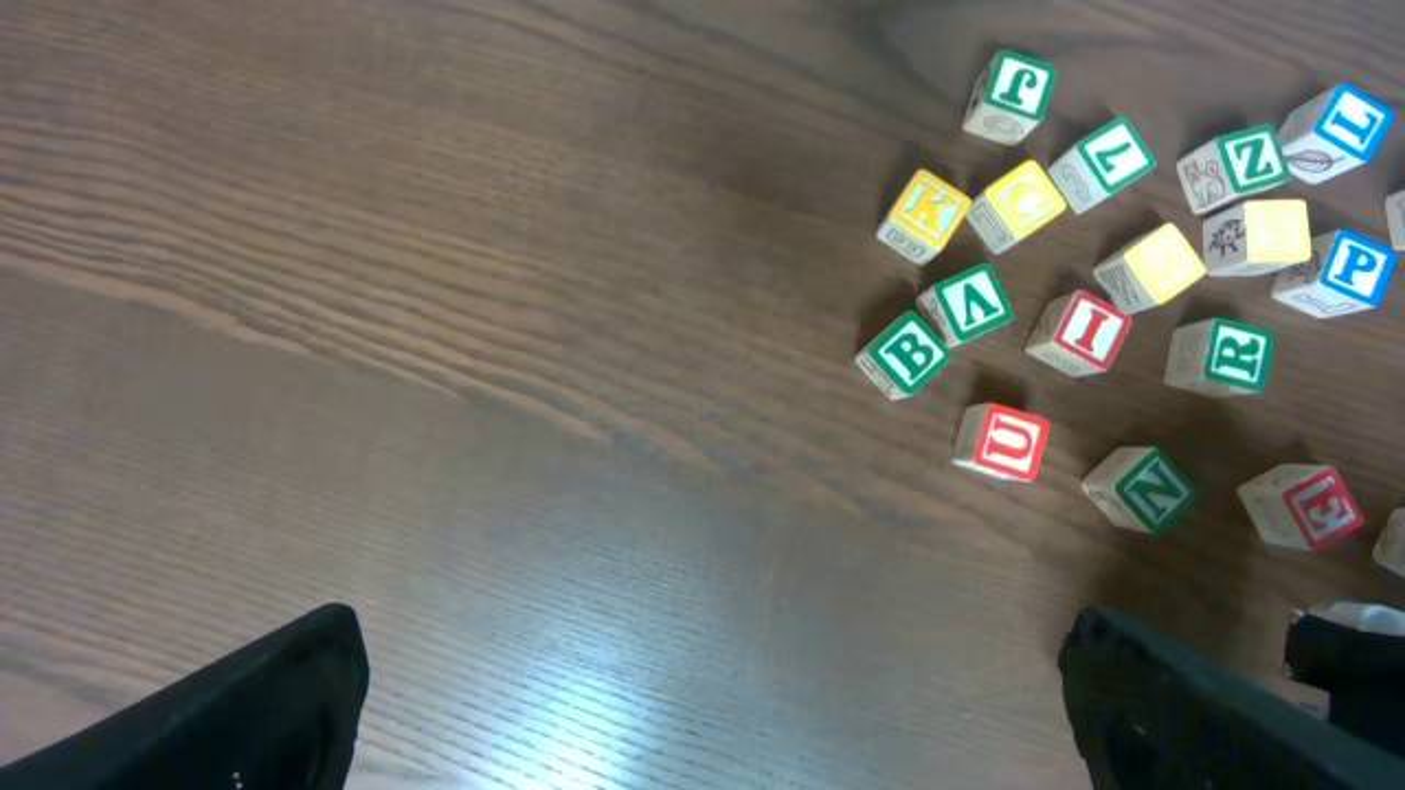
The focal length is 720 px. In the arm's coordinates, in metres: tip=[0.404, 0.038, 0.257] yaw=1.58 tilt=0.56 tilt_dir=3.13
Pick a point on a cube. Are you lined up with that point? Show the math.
Cube: at (1081, 330)
Spot straight below the gripper: (695, 519)
Error right in the image: about 0.180 m
Error up in the image: about 0.093 m
Image right, in the arm's axes = (cos(yaw), sin(yaw)) = (cos(1.58), sin(1.58)) = (-0.009, 1.000)
Image up, in the arm's axes = (-sin(yaw), cos(yaw)) = (-1.000, -0.009)
Move = error right * image right + error up * image up = 0.180 * (-0.009, 1.000) + 0.093 * (-1.000, -0.009) = (-0.095, 0.179) m
Goal = tip + move = (0.404, 0.038) + (-0.095, 0.179) = (0.309, 0.217) m
Length of the move = sqrt((-0.095)^2 + 0.179^2) = 0.203 m
Lined up (within 0.02 m)? 0.203 >= 0.02, so no
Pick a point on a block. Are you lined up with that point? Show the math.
Block: at (1333, 286)
Spot straight below the gripper: (695, 519)
Error right in the image: about 0.301 m
Error up in the image: about 0.116 m
Image right, in the arm's axes = (cos(yaw), sin(yaw)) = (cos(1.58), sin(1.58)) = (-0.009, 1.000)
Image up, in the arm's axes = (-sin(yaw), cos(yaw)) = (-1.000, -0.009)
Move = error right * image right + error up * image up = 0.301 * (-0.009, 1.000) + 0.116 * (-1.000, -0.009) = (-0.119, 0.300) m
Goal = tip + move = (0.404, 0.038) + (-0.119, 0.300) = (0.285, 0.338) m
Length of the move = sqrt((-0.119)^2 + 0.300^2) = 0.323 m
Lined up (within 0.02 m)? 0.323 >= 0.02, so no
